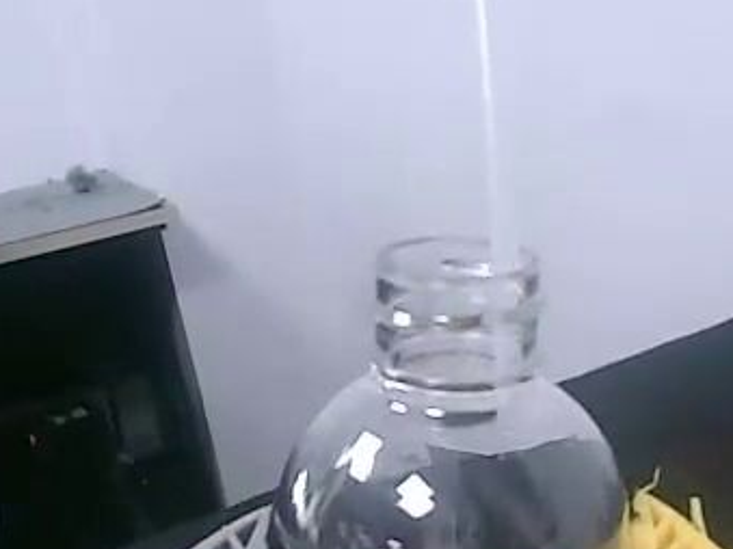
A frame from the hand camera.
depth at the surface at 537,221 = 107.6 cm
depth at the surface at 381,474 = 10.8 cm
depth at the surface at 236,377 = 164.3 cm
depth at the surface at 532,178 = 106.4 cm
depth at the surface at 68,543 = 156.1 cm
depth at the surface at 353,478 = 10.9 cm
